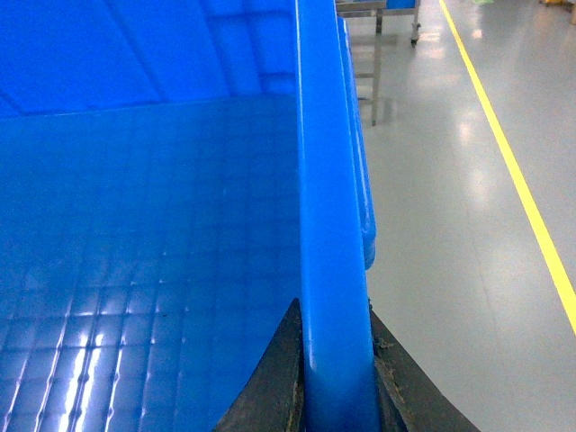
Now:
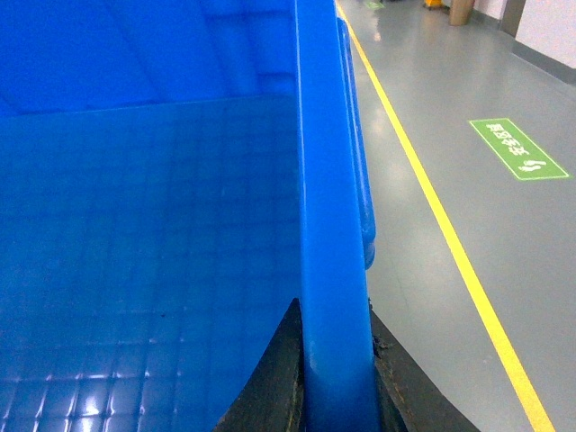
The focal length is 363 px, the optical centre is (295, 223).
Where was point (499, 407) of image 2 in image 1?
out of view
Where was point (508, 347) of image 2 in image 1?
out of view
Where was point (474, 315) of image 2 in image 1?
[571, 342]
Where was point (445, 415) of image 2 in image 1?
on the gripper
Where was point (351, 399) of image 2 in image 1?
on the gripper
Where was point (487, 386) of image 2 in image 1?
out of view
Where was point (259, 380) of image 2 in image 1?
on the gripper
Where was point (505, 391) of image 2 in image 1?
out of view
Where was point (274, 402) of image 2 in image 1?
on the gripper
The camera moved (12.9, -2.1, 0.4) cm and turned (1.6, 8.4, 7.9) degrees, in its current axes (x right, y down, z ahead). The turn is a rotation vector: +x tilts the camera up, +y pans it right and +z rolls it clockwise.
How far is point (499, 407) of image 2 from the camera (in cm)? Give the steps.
In image 1: out of view, so can't triangulate
Depth by eye ≈ 108.5 cm
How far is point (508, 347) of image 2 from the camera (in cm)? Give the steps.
In image 1: out of view, so can't triangulate
Depth by eye ≈ 120.5 cm
